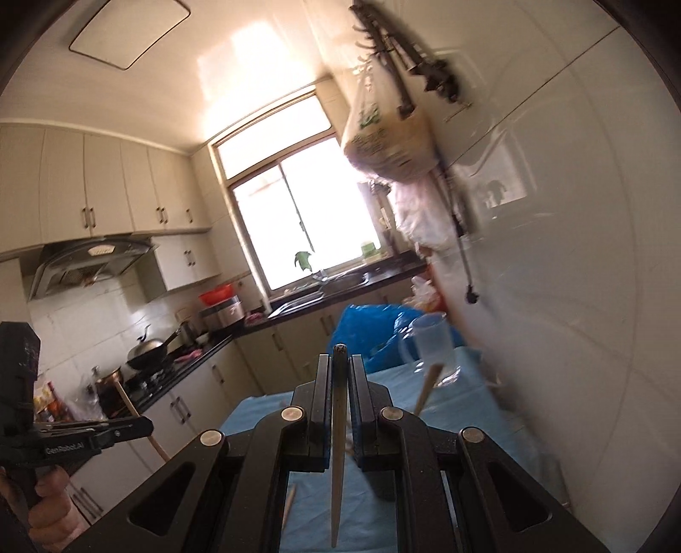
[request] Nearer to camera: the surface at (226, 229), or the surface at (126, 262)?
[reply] The surface at (126, 262)
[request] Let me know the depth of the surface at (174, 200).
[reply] 178 centimetres
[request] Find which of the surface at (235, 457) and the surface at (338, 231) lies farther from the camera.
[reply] The surface at (338, 231)
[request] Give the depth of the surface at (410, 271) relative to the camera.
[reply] 153 centimetres
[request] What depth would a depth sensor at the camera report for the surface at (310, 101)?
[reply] 195 centimetres
